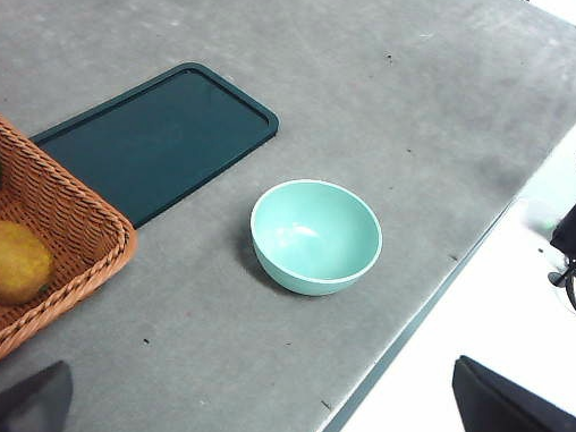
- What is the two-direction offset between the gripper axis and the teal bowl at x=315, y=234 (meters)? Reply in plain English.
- In the gripper frame, pointing the fingers straight at the teal bowl at x=315, y=234 calls for a shift of 0.049 m to the right and 0.094 m down.
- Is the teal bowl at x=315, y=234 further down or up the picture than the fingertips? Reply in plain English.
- In the picture, the teal bowl at x=315, y=234 appears further up.
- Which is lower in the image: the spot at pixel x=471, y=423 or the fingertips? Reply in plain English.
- In the image, the spot at pixel x=471, y=423 appears lower than the fingertips.
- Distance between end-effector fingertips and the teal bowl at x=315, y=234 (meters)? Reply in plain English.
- The separation between the fingertips and the teal bowl at x=315, y=234 measures 0.391 m.
